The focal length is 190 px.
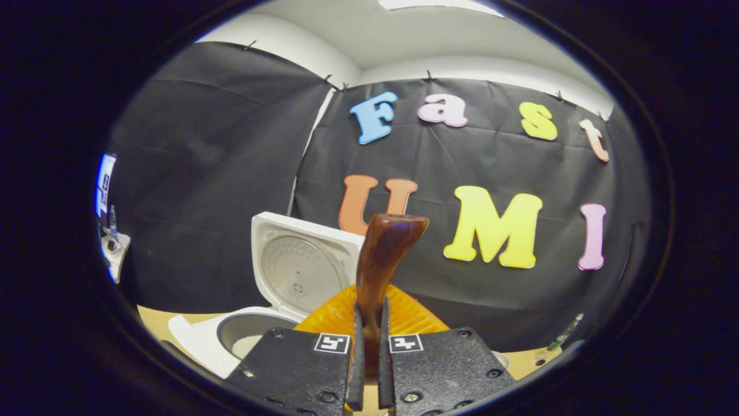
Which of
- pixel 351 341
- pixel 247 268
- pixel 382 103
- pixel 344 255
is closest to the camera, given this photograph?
pixel 351 341

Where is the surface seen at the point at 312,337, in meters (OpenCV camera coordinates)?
(-0.027, 0.065, 0.063)

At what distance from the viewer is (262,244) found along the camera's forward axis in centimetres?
27.1

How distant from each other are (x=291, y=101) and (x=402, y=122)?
0.623 metres

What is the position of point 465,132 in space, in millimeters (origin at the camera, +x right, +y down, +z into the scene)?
(395, -370, 637)

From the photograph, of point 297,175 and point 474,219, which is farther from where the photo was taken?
point 297,175

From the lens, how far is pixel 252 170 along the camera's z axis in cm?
67.5

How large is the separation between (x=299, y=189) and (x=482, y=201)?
2.556 feet

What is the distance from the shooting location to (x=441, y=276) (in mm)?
561

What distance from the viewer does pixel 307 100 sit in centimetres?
84.9

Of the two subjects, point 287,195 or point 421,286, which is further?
point 287,195

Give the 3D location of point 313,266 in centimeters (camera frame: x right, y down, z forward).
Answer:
(-8.4, 9.2, 25.6)

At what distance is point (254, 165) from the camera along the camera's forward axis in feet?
2.236

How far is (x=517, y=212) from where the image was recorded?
1.670 ft

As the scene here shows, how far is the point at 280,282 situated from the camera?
0.279 meters

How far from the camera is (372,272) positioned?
9.5 cm

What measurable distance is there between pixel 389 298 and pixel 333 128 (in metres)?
0.964

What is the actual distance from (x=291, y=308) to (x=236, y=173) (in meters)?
0.664

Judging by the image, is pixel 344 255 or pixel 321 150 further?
pixel 321 150

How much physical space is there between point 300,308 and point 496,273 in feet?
1.945

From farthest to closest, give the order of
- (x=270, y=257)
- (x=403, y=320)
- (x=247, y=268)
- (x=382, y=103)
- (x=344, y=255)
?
(x=382, y=103) → (x=247, y=268) → (x=270, y=257) → (x=344, y=255) → (x=403, y=320)

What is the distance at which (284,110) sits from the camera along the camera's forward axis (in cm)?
76.5

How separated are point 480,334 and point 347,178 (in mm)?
890
